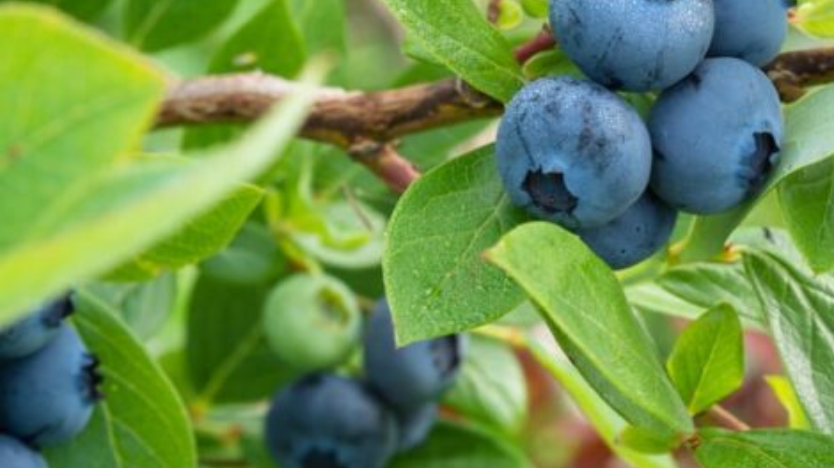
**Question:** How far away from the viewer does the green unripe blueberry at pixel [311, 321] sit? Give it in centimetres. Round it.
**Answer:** Looks like 29 cm.

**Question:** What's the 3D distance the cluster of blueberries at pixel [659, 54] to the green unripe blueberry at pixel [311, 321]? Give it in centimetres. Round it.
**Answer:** I get 10 cm.

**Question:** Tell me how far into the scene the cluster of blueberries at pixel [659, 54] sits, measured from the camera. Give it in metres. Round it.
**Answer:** About 0.21 m.

